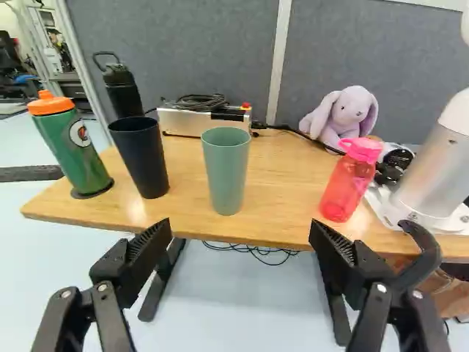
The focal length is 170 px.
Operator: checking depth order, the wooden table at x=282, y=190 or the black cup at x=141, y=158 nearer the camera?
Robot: The nearer one is the black cup.
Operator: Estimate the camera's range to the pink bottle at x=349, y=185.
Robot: Estimated at 31.9 cm.
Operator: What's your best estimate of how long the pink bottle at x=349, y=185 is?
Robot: Around 17.4 cm long.
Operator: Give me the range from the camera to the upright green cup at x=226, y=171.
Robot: Somewhere near 30.2 cm.
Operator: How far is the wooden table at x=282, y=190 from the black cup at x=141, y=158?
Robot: 32.7 cm
